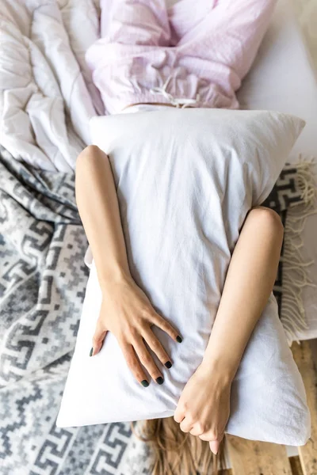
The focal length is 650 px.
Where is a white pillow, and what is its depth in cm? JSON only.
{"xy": [190, 265], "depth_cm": 111.5}
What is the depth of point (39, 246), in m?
1.390
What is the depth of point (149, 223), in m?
1.149
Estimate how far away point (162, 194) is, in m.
1.151
